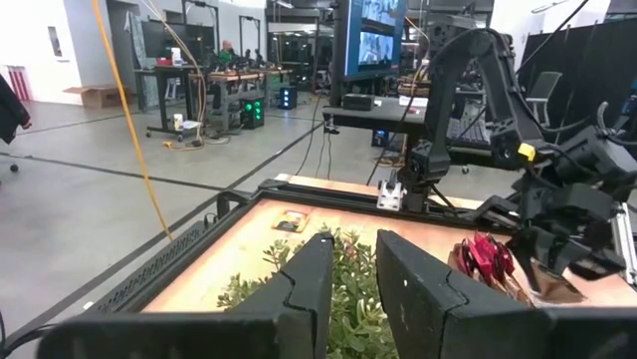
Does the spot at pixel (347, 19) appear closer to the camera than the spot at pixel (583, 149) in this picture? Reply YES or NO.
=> NO
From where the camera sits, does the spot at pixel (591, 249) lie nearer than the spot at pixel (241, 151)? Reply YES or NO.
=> YES
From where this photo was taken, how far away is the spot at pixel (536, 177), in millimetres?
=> 465 millimetres
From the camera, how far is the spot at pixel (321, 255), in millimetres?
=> 83 millimetres
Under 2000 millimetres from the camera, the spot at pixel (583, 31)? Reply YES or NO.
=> NO
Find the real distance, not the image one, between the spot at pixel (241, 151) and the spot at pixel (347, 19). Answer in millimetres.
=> 3155 millimetres
